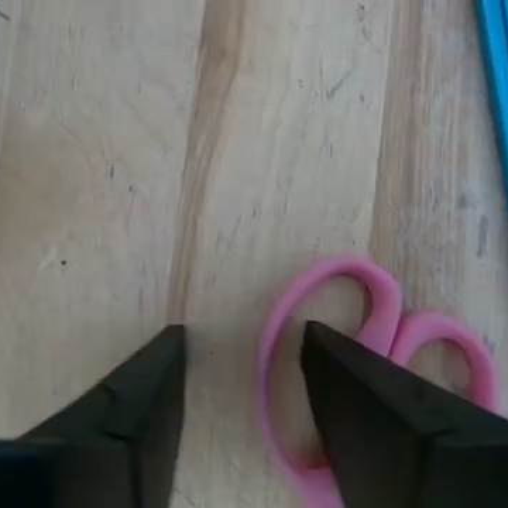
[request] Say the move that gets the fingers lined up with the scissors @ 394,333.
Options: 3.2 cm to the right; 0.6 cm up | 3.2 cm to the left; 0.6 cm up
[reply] 3.2 cm to the right; 0.6 cm up
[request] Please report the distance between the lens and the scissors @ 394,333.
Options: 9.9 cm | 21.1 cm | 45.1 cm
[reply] 9.9 cm
